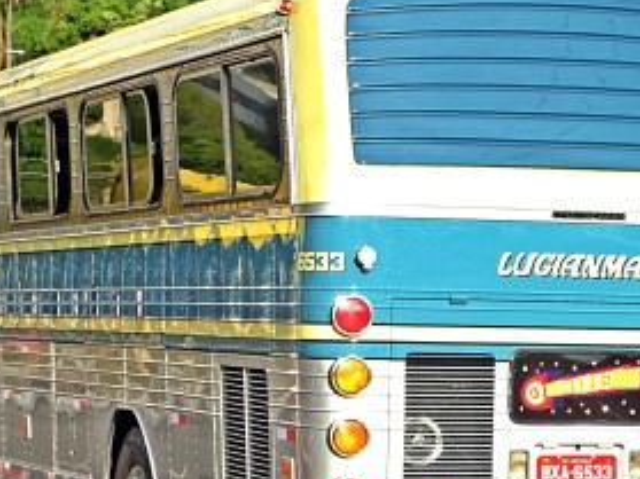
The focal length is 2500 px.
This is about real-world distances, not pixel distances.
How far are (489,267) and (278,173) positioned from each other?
115 centimetres

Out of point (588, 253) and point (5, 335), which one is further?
point (5, 335)

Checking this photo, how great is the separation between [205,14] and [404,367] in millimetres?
2762

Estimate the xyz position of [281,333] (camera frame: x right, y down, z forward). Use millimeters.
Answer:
(-190, 458, 12201)

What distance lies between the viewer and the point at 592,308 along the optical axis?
1231 cm

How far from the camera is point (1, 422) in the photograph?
1782 cm

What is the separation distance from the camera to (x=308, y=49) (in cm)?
1221

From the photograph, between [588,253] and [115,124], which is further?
[115,124]

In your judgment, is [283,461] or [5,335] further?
[5,335]

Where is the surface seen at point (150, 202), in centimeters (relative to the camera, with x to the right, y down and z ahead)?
(-97, -21, 1435)

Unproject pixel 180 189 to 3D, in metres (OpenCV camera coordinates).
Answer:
(-0.78, -0.28, 13.93)

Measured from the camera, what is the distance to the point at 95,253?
15455 millimetres

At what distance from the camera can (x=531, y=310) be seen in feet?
40.0

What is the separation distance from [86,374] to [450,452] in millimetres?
4146

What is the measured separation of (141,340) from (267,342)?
2215 millimetres

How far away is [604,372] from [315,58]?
2097mm

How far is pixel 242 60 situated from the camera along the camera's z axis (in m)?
13.0

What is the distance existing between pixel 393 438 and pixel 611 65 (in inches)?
89.5

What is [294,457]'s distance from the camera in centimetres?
1204

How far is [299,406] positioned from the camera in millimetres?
12008

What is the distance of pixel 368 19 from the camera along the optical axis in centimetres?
1231
